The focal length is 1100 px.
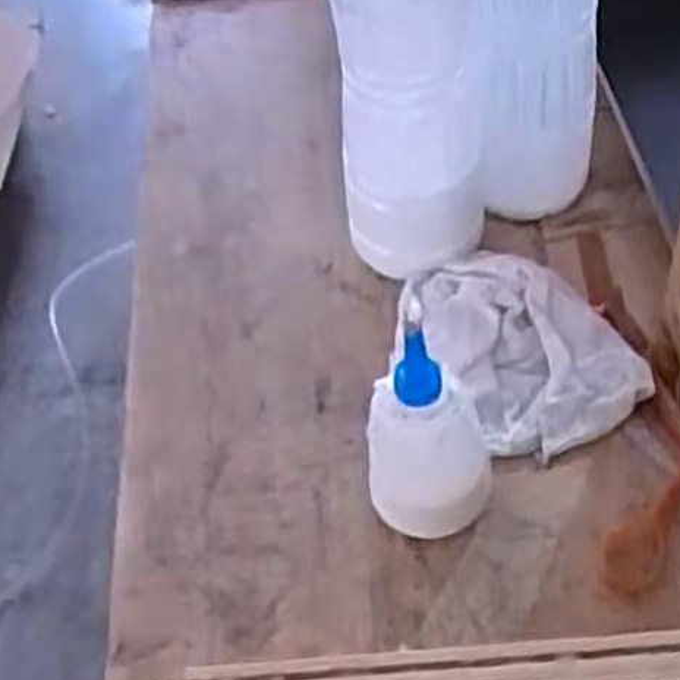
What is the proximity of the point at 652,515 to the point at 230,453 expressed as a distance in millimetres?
251

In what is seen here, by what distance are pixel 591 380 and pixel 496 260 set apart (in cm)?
9.8

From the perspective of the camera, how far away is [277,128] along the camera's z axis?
0.872 meters

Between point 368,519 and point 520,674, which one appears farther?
point 368,519

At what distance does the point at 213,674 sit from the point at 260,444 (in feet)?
0.795

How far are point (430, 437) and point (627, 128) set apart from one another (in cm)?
39.0

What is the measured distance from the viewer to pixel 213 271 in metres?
0.783

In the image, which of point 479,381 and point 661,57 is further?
point 661,57

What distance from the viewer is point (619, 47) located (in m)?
0.830

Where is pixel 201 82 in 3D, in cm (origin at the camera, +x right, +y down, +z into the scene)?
(-10.8, -20.3, 88.2)

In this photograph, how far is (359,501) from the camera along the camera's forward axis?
63.5 centimetres

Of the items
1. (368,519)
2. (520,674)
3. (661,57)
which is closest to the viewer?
(520,674)

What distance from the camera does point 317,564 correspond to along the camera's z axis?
61.5cm

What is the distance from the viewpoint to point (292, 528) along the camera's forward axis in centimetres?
63.6

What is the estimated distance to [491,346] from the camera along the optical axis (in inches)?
26.76

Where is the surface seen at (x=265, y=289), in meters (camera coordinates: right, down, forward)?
(-0.050, -0.035, 0.761)

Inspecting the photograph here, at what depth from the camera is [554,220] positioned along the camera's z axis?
29.74 inches

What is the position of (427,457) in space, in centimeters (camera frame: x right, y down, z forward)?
(4.4, 5.9, 55.0)

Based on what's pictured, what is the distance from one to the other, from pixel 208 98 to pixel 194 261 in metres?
0.164

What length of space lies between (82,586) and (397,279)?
3.171ft

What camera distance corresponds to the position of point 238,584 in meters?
0.617

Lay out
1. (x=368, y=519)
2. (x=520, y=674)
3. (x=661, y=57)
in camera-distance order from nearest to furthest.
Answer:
(x=520, y=674), (x=368, y=519), (x=661, y=57)
